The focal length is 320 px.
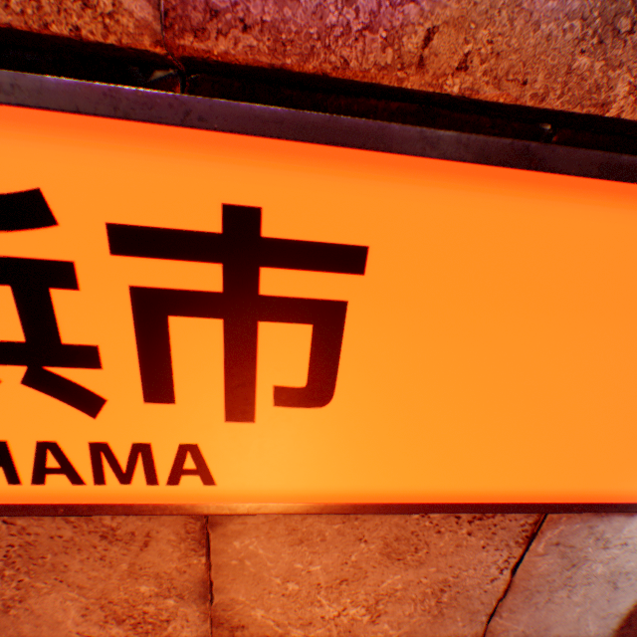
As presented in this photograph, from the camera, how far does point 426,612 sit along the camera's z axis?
2.26 meters

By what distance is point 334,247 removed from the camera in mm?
1060

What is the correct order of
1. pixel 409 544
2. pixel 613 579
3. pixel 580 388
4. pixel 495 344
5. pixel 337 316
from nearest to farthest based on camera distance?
pixel 337 316
pixel 495 344
pixel 580 388
pixel 409 544
pixel 613 579

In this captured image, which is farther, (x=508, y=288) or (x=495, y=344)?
(x=495, y=344)

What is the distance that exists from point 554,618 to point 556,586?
44 centimetres

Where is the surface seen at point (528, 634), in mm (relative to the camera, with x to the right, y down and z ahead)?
(1648, 2486, 2506)

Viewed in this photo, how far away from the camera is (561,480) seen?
1607mm

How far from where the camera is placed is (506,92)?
2.87ft

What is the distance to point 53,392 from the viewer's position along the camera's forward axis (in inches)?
46.8

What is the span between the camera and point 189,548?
1.80m

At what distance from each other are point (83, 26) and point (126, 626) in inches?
120

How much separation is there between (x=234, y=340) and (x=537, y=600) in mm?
2989

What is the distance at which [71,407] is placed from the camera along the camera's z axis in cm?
122

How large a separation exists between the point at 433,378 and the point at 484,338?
25 cm

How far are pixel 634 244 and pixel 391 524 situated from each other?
1787mm

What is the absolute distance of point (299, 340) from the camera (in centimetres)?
118

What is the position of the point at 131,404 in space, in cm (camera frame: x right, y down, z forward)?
(-72, 33, 123)

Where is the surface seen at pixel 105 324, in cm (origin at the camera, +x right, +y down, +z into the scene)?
(-74, 2, 110)

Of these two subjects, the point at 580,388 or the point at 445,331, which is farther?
the point at 580,388

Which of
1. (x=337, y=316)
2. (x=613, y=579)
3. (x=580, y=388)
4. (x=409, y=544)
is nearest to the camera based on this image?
(x=337, y=316)

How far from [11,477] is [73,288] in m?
0.94

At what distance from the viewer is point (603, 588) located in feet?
7.70

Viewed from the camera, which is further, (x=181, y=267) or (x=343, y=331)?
(x=343, y=331)
